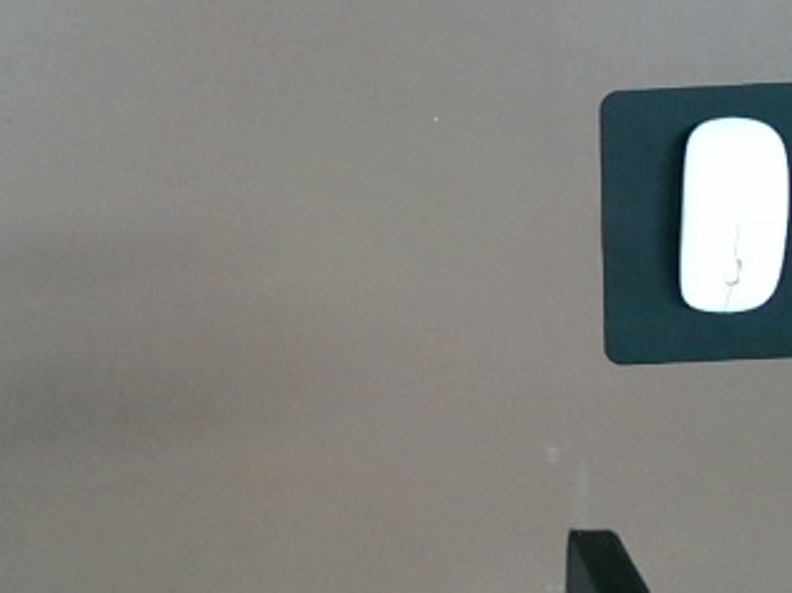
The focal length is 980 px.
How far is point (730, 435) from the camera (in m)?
0.584
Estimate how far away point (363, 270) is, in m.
0.578
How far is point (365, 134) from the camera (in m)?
0.566
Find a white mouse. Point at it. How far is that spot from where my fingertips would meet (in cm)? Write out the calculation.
Where the fingertips would meet: at (283, 552), depth ≈ 16.4 cm
White mouse: at (735, 162), depth ≈ 54.4 cm
Ahead = object depth − fingertip depth = 54.4 − 16.4 = 38.0 cm
Right of the fingertips ≈ 22.9 cm
Down from the fingertips ≈ -7.5 cm
Distance = √(ahead² + right² + down²) = √(38.0² + 22.9² + (-7.5)²) = 45.0 cm
